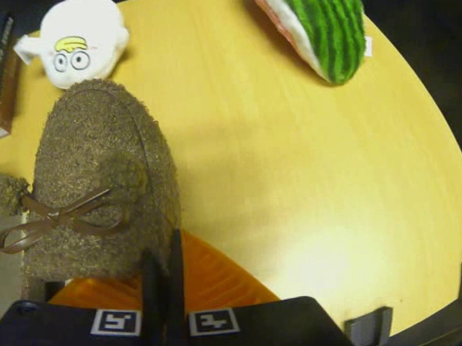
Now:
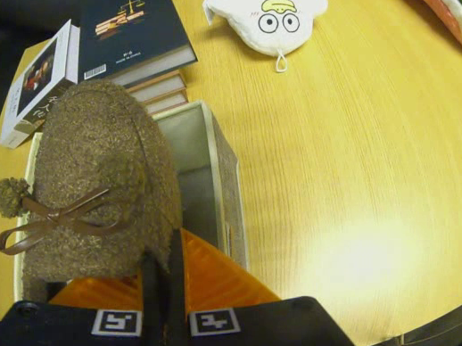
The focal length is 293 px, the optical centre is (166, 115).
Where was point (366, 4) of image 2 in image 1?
[201, 26]
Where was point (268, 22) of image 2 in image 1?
[59, 62]
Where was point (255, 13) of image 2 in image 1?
[51, 54]
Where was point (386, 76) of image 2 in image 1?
[185, 106]
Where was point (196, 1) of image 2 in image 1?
hidden
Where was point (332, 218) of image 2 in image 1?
hidden
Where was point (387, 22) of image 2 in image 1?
[214, 45]
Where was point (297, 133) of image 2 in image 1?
hidden
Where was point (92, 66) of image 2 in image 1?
out of view
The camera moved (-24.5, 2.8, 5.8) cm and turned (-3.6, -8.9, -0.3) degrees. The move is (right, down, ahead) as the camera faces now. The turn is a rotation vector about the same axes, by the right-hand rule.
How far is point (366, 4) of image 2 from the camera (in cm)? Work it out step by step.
In image 1: (201, 26)
Lens distortion: too large to triangulate
Depth ≈ 43.0 cm
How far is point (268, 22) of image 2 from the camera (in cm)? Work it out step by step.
In image 1: (59, 62)
Lens distortion: too large to triangulate
Depth ≈ 38.5 cm
